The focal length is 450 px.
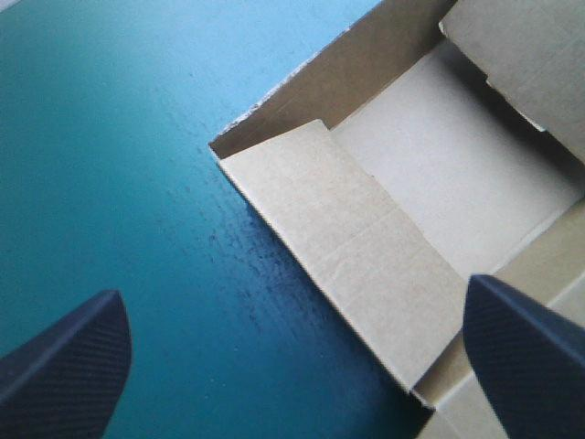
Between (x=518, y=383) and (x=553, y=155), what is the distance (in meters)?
0.330

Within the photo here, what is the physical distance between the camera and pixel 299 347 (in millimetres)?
359

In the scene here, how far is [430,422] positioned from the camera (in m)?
0.247

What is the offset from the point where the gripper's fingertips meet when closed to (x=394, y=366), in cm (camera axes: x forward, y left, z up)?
(12.8, -5.6, -6.1)

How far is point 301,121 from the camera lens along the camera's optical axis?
34.0 centimetres

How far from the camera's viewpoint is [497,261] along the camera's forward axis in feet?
1.170

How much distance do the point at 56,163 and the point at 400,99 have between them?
1.042 feet

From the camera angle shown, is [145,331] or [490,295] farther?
[145,331]

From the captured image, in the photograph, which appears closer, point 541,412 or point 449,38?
point 541,412

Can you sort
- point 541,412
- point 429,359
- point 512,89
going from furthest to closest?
point 512,89, point 429,359, point 541,412

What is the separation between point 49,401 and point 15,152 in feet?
1.345

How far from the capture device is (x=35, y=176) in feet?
1.376

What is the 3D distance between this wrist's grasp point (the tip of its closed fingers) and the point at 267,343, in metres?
0.258

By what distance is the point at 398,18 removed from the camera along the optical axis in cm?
31.9

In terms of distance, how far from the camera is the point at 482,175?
373mm

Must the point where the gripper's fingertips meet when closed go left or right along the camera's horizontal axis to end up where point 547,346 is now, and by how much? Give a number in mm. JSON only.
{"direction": "right", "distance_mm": 46}

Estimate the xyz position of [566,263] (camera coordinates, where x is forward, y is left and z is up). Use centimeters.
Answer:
(29.1, -17.7, -4.3)

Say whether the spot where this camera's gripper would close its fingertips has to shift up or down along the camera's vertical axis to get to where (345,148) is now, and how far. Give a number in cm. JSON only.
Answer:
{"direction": "up", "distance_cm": 7.3}

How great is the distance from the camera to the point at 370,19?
0.971 feet

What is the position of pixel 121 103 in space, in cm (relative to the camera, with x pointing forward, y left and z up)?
(42.8, 15.8, 8.8)

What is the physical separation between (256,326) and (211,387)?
0.058 meters

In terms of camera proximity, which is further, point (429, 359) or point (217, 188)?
point (217, 188)

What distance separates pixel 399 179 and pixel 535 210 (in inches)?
4.20

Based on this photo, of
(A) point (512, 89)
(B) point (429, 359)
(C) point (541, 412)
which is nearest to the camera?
(C) point (541, 412)

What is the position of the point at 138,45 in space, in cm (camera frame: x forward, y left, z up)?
(44.1, 14.5, 14.7)

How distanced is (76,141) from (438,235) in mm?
333

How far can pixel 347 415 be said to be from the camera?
0.344 m
